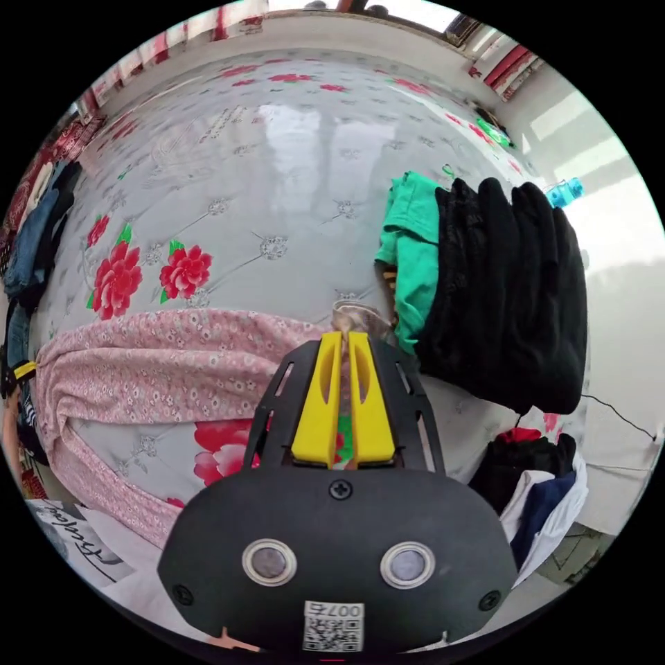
(1) Work out whether the point at (479, 213) or the point at (195, 350) is the more distant one.
Solution: point at (195, 350)
(2) Work out whether the point at (319, 513) or the point at (230, 357) is the more distant one.
Solution: point at (230, 357)
(3) Work out whether the point at (370, 265) or the point at (252, 365) is the more distant one.
Solution: point at (370, 265)
(4) How far does the camera sit from the point at (465, 435) in m? Number only.
Solution: 0.248
(5) Measure the straight-line distance from the point at (252, 365) to the point at (195, 350). Measure in m. Number only.
Solution: 0.079
(6) I want to know how far the point at (465, 435) is from the point at (479, 213). Measure in m. Number only.
Solution: 0.305
(7) What's the straight distance from the point at (319, 513) over to the point at (370, 265) in m? Number only.
Solution: 0.247
